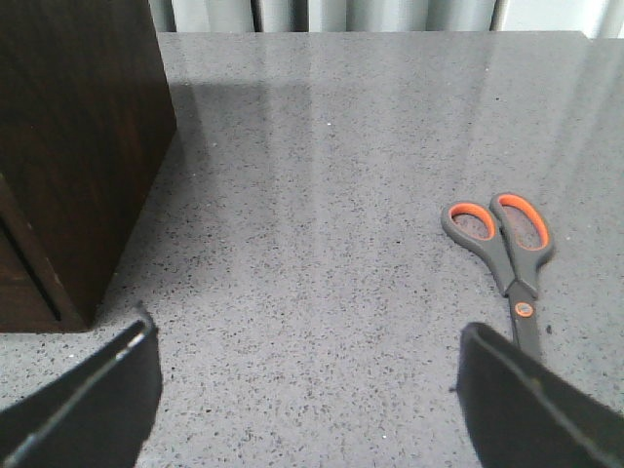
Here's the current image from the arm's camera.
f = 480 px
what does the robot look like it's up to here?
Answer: probably reaching to pick up the scissors
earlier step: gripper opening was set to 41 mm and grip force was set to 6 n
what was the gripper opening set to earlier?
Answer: 41 mm
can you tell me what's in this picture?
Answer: a pair of grey scissors with orange inside the handles lies on a speckled grey surface, with a dark brown wooden piece on the left and two blurry dark gripper fingers at the bottom.
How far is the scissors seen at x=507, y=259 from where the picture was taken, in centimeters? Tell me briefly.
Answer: About 33.9 cm from the camera.
